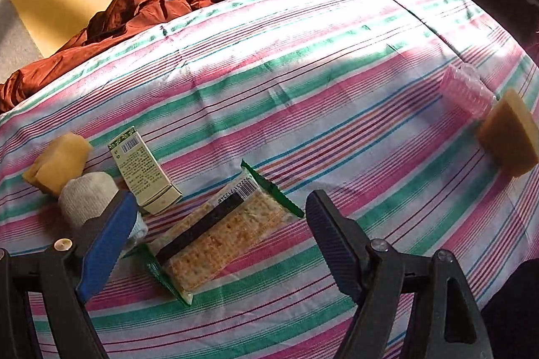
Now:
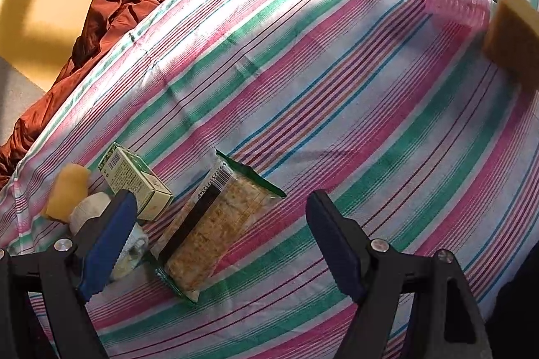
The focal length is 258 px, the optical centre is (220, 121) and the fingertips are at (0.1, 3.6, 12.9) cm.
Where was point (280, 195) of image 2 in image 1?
[297, 215]
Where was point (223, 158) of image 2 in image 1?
[248, 170]
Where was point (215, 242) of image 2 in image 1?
[229, 247]
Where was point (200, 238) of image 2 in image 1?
[213, 241]
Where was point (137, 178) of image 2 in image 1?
[155, 168]
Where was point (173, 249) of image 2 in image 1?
[179, 248]
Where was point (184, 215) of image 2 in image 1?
[199, 216]
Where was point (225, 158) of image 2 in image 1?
[251, 171]
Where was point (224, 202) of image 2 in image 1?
[244, 212]
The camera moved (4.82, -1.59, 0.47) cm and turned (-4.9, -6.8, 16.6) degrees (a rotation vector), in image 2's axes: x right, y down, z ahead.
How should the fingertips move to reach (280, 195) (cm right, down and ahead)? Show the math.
In image 1: (297, 215)
Lens distortion: too large to triangulate
Depth by eye ≈ 15.0 cm
Right of the camera ≈ 3.7 cm
Down from the camera ≈ 4.6 cm
From the fingertips = (right, down, depth) - fingertips = (3.7, 4.6, 15.0) - (0.1, 3.6, 12.9) = (3.6, 1.0, 2.1) cm
Would closing now pinch that exact spot? no
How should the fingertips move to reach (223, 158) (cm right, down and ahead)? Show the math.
In image 1: (248, 170)
Lens distortion: small
Corrected for the turn = (248, 170) rotated by (4.9, 6.8, -16.6) degrees = (289, 134)
Parallax in x = 289 - 223 = 66 px
Pixels from centre = 289 - 220 = 69 px
Depth = (focal length × move right - pixels from centre × move ahead) / parallax = (258 × 4.82 - 69 × 0.47) / 66 = (1243.56 - 32.43) / 66 = 1211.13 / 66 = 18.4 cm
Right of the camera = (x - centre x) × depth / focal length = (223 - 220) × 18.4 / 258 = 0.2 cm
Down from the camera = (y - centre y) × depth / focal length = (158 - 121) × 18.4 / 258 = 2.6 cm
From the fingertips = (right, down, depth) - fingertips = (0.2, 2.6, 18.4) - (0.1, 3.6, 12.9) = (0.1, -1.0, 5.5) cm
Would closing now pinch that exact spot? no
